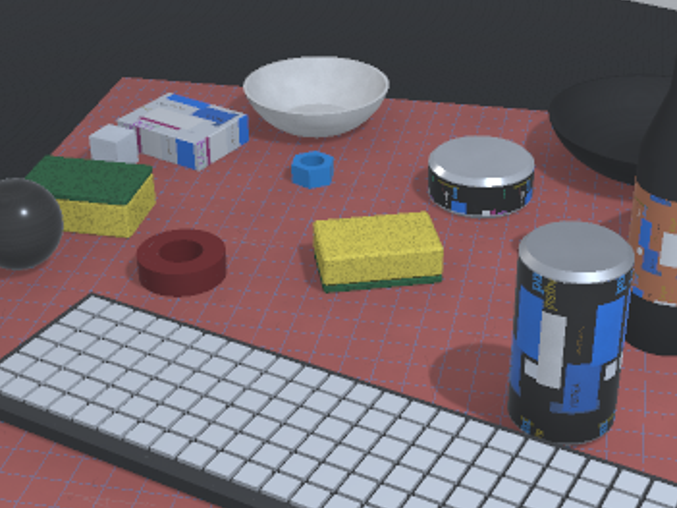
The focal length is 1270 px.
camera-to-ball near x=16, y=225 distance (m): 0.900
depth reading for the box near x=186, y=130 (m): 1.082
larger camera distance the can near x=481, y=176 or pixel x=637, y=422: can near x=481, y=176
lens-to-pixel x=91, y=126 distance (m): 1.153
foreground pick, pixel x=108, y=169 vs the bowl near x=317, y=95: pixel x=108, y=169
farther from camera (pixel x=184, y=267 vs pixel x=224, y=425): pixel x=184, y=267
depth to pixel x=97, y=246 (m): 0.969
